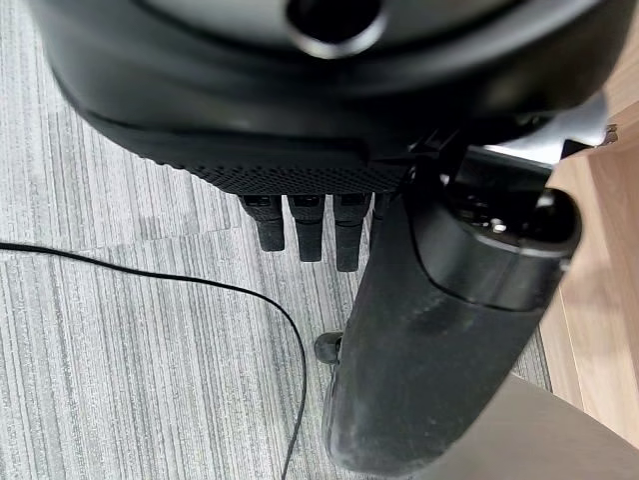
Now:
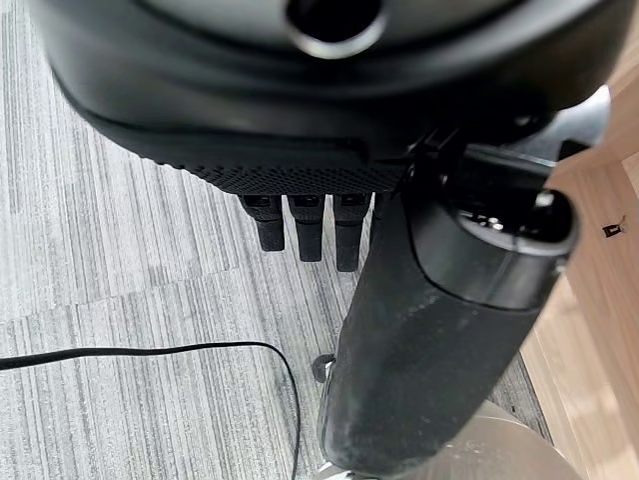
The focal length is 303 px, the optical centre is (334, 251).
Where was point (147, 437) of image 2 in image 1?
[133, 401]
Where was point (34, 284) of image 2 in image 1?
[13, 226]
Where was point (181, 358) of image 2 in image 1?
[172, 322]
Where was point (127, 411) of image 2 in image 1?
[112, 372]
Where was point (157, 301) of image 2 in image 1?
[148, 257]
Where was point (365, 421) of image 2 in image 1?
on the gripper
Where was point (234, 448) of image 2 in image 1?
[224, 420]
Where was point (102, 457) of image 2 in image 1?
[85, 417]
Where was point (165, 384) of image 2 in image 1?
[153, 348]
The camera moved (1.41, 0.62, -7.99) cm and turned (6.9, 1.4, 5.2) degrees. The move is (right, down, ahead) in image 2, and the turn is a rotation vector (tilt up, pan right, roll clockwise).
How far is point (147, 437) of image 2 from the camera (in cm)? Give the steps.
Same point in image 1: (133, 401)
Lens distortion: small
Corrected for the turn = (133, 401) rotated by (-6.9, -1.4, -5.2) degrees = (124, 473)
Shift in y = 473 - 437 = 36 px
Pixels from centre = 473 - 251 = 222 px
Depth = (focal length * move down - pixels from centre * move ahead) / shift = (303 * 0.62 - 222 * (-7.99)) / 36 = (187.86 - (-1773.78)) / 36 = 1961.64 / 36 = 54.5 cm
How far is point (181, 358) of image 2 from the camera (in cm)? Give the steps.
Same point in image 1: (172, 322)
Lens distortion: small
Corrected for the turn = (172, 322) rotated by (-6.9, -1.4, -5.2) degrees = (165, 379)
Shift in y = 379 - 358 = 21 px
Pixels from centre = 379 - 251 = 128 px
Depth = (focal length * move down - pixels from centre * move ahead) / shift = (303 * 0.62 - 128 * (-7.99)) / 21 = (187.86 - (-1022.72)) / 21 = 1210.58 / 21 = 57.6 cm
